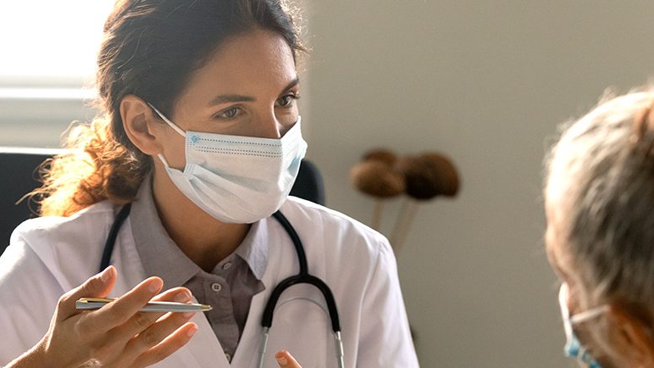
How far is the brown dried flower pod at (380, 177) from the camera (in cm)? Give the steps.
Edges: (350, 181), (402, 181)
Real size ~ 13.6 cm
Size in the image = 402 - 350 = 52 px
Focal length ~ 1000 px
Distance = focal length * real size / size in the image = 1000 * 13.6 / 52 = 261.5 cm
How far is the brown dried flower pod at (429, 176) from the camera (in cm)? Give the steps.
Edges: (401, 176), (461, 176)
Real size ~ 15.7 cm
Size in the image = 461 - 401 = 60 px
Distance = focal length * real size / size in the image = 1000 * 15.7 / 60 = 261.7 cm
